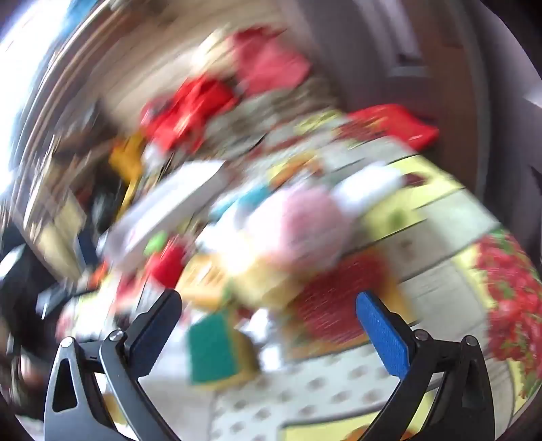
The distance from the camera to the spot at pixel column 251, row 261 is 0.137 m.
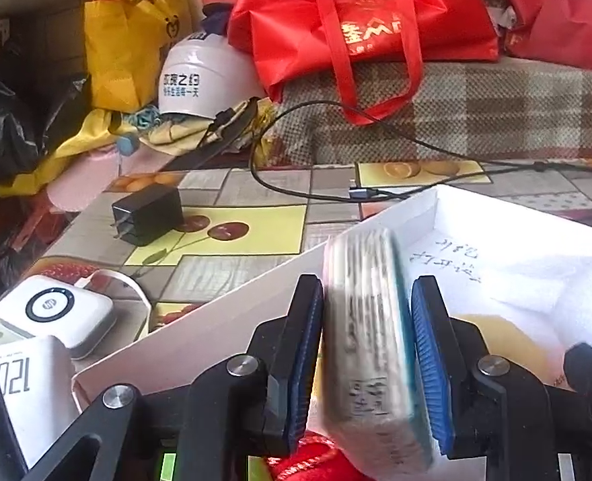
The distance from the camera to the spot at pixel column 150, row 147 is 0.695 m.
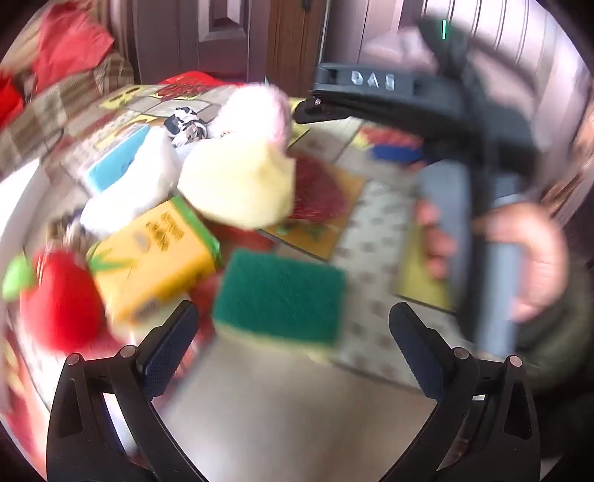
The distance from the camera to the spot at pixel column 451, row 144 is 0.086 m.
